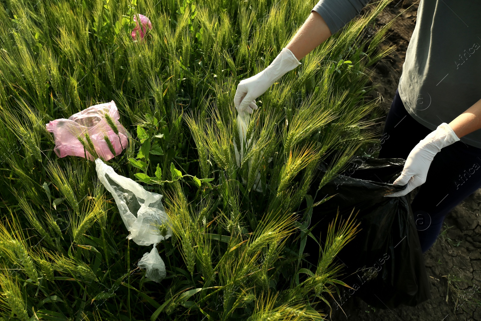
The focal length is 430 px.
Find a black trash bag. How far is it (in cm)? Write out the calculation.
Pixel: (375, 236)
Edge pixels: (350, 161), (398, 305)
Apparent size = sqrt((398 - 350)^2 + (305 - 161)^2) = 152 px
Real size: about 43.0 cm
Depth = focal length * real size / apparent size = 430 * 43.0 / 152 = 121.6 cm
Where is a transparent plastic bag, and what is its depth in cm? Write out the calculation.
Pixel: (138, 216)
Edge pixels: (99, 158), (164, 276)
Apparent size = sqrt((164 - 99)^2 + (276 - 158)^2) = 135 px
Real size: about 32.8 cm
Depth = focal length * real size / apparent size = 430 * 32.8 / 135 = 104.5 cm
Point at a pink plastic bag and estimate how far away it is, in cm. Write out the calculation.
Pixel: (91, 128)
Edge pixels: (53, 136), (124, 128)
Apparent size = sqrt((124 - 53)^2 + (136 - 128)^2) = 71 px
Real size: about 19.6 cm
Depth = focal length * real size / apparent size = 430 * 19.6 / 71 = 118.7 cm
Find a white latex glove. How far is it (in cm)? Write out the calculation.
Pixel: (423, 158)
Edge pixels: (393, 197), (449, 125)
Apparent size = sqrt((449 - 393)^2 + (197 - 125)^2) = 91 px
Real size: about 24.2 cm
Depth = focal length * real size / apparent size = 430 * 24.2 / 91 = 114.4 cm
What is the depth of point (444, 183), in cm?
131.6
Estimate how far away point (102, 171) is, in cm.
106.0
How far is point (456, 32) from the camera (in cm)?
118.9
